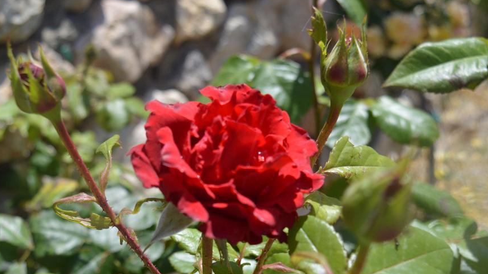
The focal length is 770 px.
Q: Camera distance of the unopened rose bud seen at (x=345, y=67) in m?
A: 0.356 m
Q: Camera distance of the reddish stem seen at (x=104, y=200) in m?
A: 0.354 m
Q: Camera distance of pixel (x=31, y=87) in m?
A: 0.335 m
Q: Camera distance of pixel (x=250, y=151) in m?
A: 0.325 m
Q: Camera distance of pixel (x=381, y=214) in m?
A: 0.270 m
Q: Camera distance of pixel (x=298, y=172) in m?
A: 0.321 m
